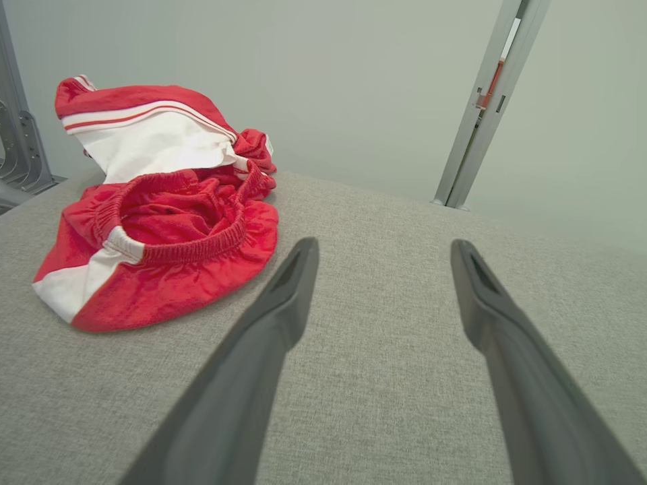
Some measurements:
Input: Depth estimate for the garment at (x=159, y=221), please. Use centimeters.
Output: 24.3 cm.
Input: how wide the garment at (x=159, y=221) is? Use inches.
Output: 4.1 in.
